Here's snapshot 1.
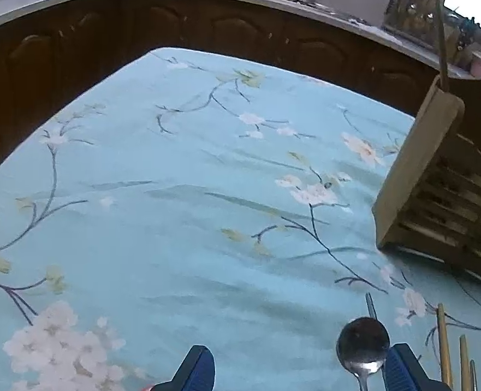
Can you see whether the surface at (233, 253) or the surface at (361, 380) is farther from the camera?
Seen from the camera, of the surface at (233, 253) and the surface at (361, 380) the further one is the surface at (233, 253).
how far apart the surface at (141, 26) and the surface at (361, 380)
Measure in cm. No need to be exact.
The actual distance between the surface at (141, 26) and the surface at (361, 380) is close to 149 cm.
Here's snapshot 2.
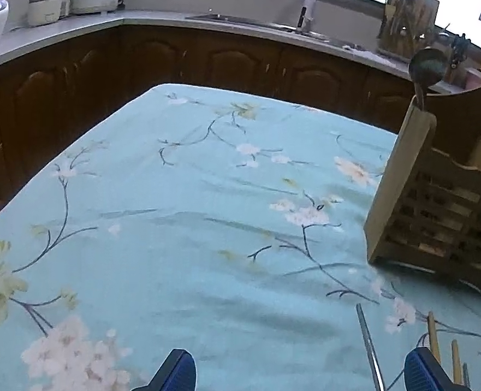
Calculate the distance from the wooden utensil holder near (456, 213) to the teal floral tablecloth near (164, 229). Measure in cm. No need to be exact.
The wooden utensil holder near (456, 213) and the teal floral tablecloth near (164, 229) sit about 24 cm from each other.
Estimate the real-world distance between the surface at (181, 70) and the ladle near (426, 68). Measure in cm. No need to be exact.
The straight-line distance between the surface at (181, 70) and the ladle near (426, 68) is 131 cm.
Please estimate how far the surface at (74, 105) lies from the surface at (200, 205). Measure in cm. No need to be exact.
The straight-line distance between the surface at (74, 105) and the surface at (200, 205) is 114 cm.
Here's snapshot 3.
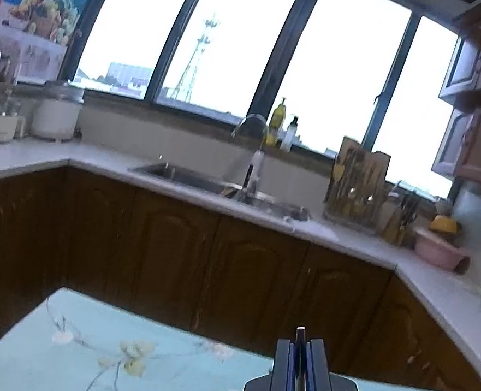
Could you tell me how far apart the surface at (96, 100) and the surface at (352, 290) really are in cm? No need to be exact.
The real-world distance between the surface at (96, 100) and the surface at (352, 290) is approximately 177 cm.
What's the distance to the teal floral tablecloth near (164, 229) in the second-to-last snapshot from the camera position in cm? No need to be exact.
The depth at the teal floral tablecloth near (164, 229) in the second-to-last snapshot is 27 cm.
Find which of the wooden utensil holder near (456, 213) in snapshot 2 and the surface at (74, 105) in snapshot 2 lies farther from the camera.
Comparing the surface at (74, 105) in snapshot 2 and the wooden utensil holder near (456, 213) in snapshot 2, the more distant object is the surface at (74, 105) in snapshot 2.
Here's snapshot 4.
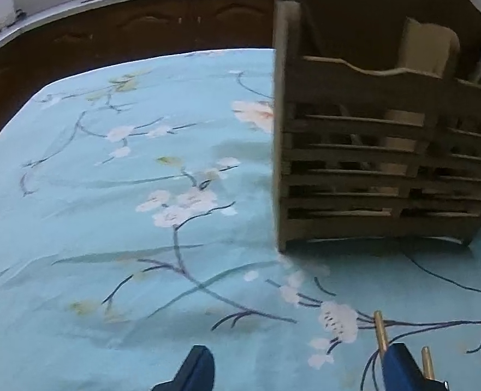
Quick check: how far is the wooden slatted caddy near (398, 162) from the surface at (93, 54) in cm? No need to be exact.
The Euclidean distance from the wooden slatted caddy near (398, 162) to the surface at (93, 54) measures 135 cm.
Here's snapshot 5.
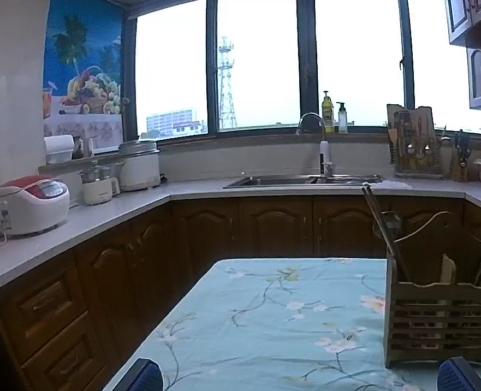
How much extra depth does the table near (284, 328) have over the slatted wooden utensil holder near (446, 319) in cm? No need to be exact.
The distance from the camera to the table near (284, 328) minus the distance to the slatted wooden utensil holder near (446, 319) comes out to 15 cm.
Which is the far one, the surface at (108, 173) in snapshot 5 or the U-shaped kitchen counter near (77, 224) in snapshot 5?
Seen from the camera, of the surface at (108, 173) in snapshot 5 and the U-shaped kitchen counter near (77, 224) in snapshot 5 the further one is the surface at (108, 173) in snapshot 5.
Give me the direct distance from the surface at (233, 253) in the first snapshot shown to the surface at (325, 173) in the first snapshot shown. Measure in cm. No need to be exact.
As the crow flies, the surface at (233, 253) in the first snapshot shown to the surface at (325, 173) in the first snapshot shown is 15 cm.
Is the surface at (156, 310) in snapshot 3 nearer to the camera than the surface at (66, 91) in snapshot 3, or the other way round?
Between the surface at (66, 91) in snapshot 3 and the surface at (156, 310) in snapshot 3, the one more in the foreground is the surface at (156, 310) in snapshot 3.
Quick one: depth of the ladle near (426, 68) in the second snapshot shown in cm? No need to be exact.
In camera coordinates, the ladle near (426, 68) in the second snapshot shown has a depth of 23 cm.
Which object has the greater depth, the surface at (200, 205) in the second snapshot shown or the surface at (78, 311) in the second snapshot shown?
Seen from the camera, of the surface at (200, 205) in the second snapshot shown and the surface at (78, 311) in the second snapshot shown the further one is the surface at (200, 205) in the second snapshot shown.
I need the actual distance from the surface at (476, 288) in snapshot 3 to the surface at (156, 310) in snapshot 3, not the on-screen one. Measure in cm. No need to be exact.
A string stretched from the surface at (476, 288) in snapshot 3 to the surface at (156, 310) in snapshot 3 would measure 151 cm.
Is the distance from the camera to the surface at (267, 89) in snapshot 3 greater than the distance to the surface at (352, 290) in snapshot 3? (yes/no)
Yes.
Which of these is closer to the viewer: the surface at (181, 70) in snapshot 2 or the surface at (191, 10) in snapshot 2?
Comparing the surface at (181, 70) in snapshot 2 with the surface at (191, 10) in snapshot 2, the nearer to the camera is the surface at (181, 70) in snapshot 2.
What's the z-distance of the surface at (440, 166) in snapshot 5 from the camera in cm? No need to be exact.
The photo places the surface at (440, 166) in snapshot 5 at a depth of 181 cm.
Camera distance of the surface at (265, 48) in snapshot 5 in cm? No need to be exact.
The camera sees the surface at (265, 48) in snapshot 5 at a depth of 226 cm.
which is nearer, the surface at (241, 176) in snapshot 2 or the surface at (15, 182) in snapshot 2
Between the surface at (241, 176) in snapshot 2 and the surface at (15, 182) in snapshot 2, the one more in the foreground is the surface at (241, 176) in snapshot 2.
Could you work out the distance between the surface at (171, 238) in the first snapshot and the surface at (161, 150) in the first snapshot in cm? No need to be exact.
The surface at (161, 150) in the first snapshot lies at a distance from the surface at (171, 238) in the first snapshot of about 11 cm.
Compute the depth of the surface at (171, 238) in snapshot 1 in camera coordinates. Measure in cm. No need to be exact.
The depth at the surface at (171, 238) in snapshot 1 is 23 cm.
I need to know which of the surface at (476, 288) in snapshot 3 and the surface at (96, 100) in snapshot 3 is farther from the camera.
Out of the surface at (476, 288) in snapshot 3 and the surface at (96, 100) in snapshot 3, the one further from the camera is the surface at (96, 100) in snapshot 3.
